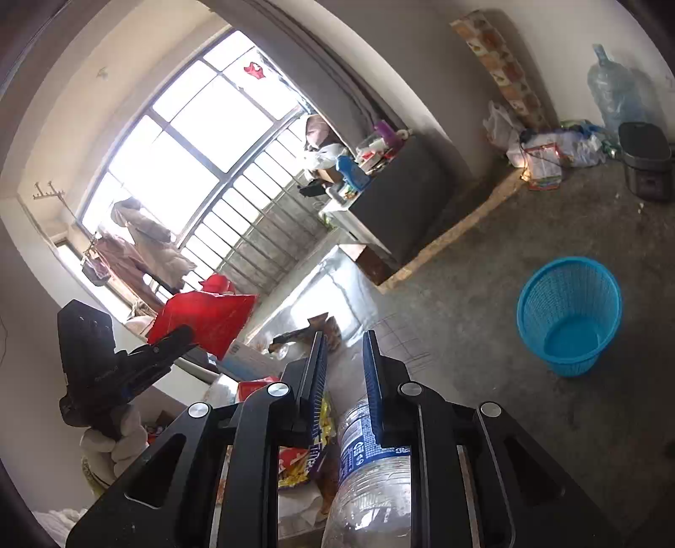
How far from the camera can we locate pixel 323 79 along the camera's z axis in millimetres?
1142

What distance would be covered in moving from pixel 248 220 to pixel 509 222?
217.3 cm

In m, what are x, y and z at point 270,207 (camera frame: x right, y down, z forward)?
(-0.727, -0.682, 2.336)

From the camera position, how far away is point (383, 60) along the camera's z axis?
2.912 ft

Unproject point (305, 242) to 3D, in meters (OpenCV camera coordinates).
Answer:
(-0.406, -0.364, 2.552)

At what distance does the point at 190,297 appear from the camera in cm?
19.7

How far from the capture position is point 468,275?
922mm

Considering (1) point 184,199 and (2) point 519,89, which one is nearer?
(2) point 519,89

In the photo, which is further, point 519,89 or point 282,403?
point 519,89

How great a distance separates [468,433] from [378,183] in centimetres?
117.6

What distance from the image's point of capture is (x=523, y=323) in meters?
0.447

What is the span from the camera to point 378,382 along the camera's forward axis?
85mm

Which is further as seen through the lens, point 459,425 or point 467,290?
point 467,290

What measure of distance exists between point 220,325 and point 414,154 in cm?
127.1

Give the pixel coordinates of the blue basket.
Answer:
(570,316)

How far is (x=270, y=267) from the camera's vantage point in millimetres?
2542

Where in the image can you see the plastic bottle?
(371,464)

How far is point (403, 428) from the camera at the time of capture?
0.068 meters

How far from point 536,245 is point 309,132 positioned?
1537 mm
